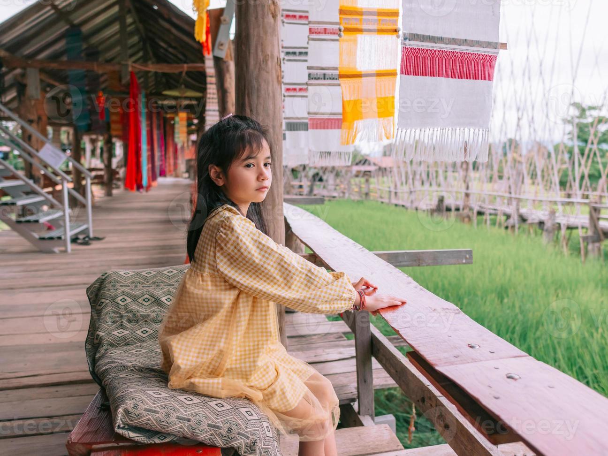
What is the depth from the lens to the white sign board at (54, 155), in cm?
500.0
